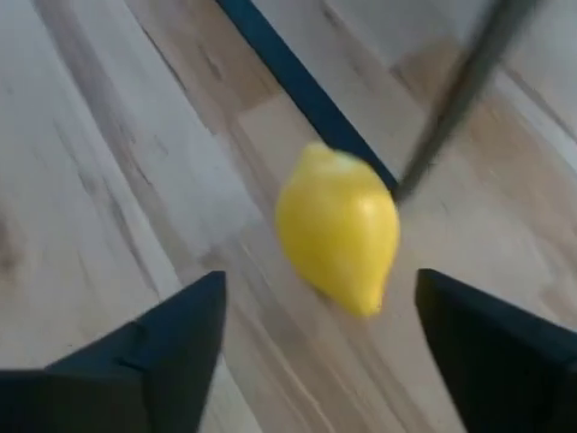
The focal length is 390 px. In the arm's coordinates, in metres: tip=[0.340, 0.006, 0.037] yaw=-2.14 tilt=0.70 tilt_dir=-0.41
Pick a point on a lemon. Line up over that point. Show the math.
Lemon: pixel (340, 229)
Going straight down, the gripper lands at: (331, 293)
Offset right in the picture ≈ 0.003 m
Offset up in the picture ≈ 0.019 m
Picture right, in the arm's axes = (cos(yaw), sin(yaw)) = (cos(-2.14), sin(-2.14)) = (-0.539, -0.842)
Picture up, in the arm's axes = (-sin(yaw), cos(yaw)) = (0.842, -0.539)
Move = offset right * picture right + offset up * picture up = 0.003 * (-0.539, -0.842) + 0.019 * (0.842, -0.539) = (0.014, -0.013) m
New position = tip + move = (0.340, 0.006) + (0.014, -0.013) = (0.354, -0.007) m
Distance to move = sqrt(0.014^2 + (-0.013)^2) = 0.019 m
Already lined up (within 0.02 m)? 0.019 < 0.02, so yes
